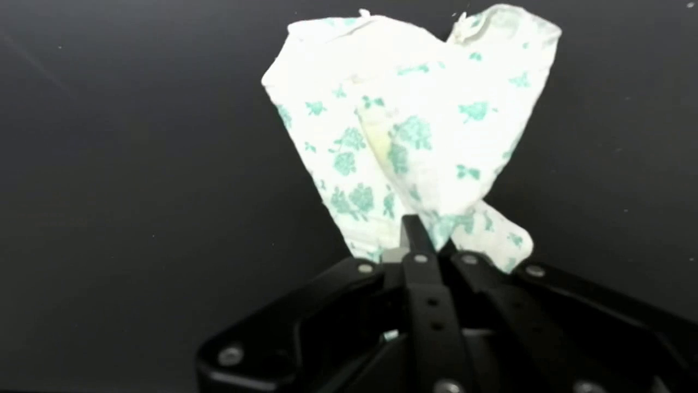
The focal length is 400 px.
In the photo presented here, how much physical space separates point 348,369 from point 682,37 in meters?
0.245

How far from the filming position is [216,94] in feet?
0.806

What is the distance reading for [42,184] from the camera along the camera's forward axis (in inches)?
10.84

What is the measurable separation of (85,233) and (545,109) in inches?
12.43

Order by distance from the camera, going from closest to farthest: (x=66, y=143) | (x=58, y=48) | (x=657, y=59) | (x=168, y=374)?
1. (x=657, y=59)
2. (x=58, y=48)
3. (x=66, y=143)
4. (x=168, y=374)

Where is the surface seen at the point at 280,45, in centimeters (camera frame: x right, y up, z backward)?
(-4.1, 8.9, -23.3)

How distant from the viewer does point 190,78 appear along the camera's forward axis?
0.244 metres

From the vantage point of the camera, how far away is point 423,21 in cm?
22.2

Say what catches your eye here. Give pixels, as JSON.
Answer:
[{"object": "cloth", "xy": [337, 147]}]

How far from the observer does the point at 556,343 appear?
0.273 feet

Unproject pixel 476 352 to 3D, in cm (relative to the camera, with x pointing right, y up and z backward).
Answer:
(2.8, -3.4, -9.0)

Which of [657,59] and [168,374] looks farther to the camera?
[168,374]

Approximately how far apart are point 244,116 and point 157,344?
0.643 ft

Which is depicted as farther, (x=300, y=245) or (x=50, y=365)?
(x=50, y=365)

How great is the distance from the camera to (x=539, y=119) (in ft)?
0.770

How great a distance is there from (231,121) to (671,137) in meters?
0.261

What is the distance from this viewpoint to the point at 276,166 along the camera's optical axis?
257 mm

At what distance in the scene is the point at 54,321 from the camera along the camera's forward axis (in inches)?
12.37
